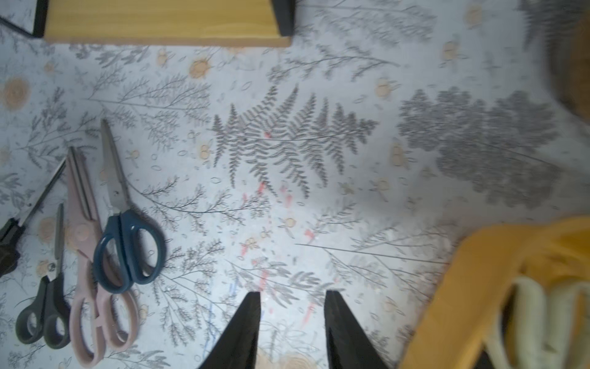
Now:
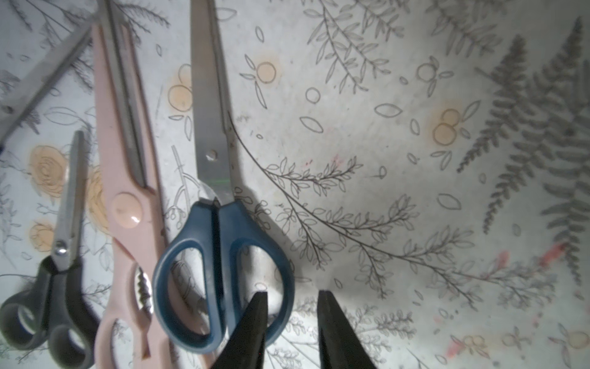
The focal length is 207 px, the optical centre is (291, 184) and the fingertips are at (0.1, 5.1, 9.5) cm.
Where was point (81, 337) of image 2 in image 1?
[62, 320]
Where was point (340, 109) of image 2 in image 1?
[165, 158]
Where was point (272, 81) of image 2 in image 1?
[138, 157]
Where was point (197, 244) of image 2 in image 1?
[112, 235]
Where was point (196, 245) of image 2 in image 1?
[112, 236]
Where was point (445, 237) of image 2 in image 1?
[219, 196]
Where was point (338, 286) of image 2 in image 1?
[184, 237]
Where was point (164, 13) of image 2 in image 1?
[95, 145]
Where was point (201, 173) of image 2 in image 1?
[112, 203]
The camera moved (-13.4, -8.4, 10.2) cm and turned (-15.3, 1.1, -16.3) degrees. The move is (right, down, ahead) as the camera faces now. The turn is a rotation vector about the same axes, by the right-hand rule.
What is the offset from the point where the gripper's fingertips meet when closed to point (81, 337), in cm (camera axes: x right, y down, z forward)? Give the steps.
In image 1: (62, 320)
Lens distortion: small
Without the rotation = (62, 320) rotated by (15.3, -1.1, 16.3) degrees = (54, 192)
Parallax in y = 192 - 337 = -145 px
Pixels from centre = 192 - 184 = 8 px
Depth = (focal length * move down - pixels from centre * move ahead) / parallax = (207 * (-8.4) - 8 * 10.2) / (-145) = (-1738.8 - 81.6) / (-145) = -1820.4 / (-145) = 12.6 cm
Right of the camera ≈ -12.9 cm
Down from the camera ≈ 8.7 cm
From the fingertips = (right, down, depth) - fingertips = (-12.9, 8.7, 12.6) - (0.1, 5.1, 9.5) = (-13.0, 3.6, 3.1) cm
Between the fingers? no
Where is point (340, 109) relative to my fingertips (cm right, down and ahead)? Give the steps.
In image 1: (165, 158)
Lens distortion: small
Without the rotation = (165, 158) rotated by (15.3, -1.1, 16.3) degrees = (169, 58)
Parallax in x = 169 - 340 = -171 px
Pixels from centre = 169 - 291 = -122 px
Depth = (focal length * move right - pixels from centre * move ahead) / parallax = (207 * (-13.4) - (-122) * 10.2) / (-171) = (-2773.8 - (-1244.4)) / (-171) = -1529.4 / (-171) = 8.9 cm
Right of the camera ≈ 2.1 cm
Down from the camera ≈ -3.0 cm
From the fingertips = (right, down, depth) - fingertips = (2.1, -3.0, 8.9) - (0.1, 5.1, 9.5) = (2.0, -8.1, -0.6) cm
Between the fingers? no
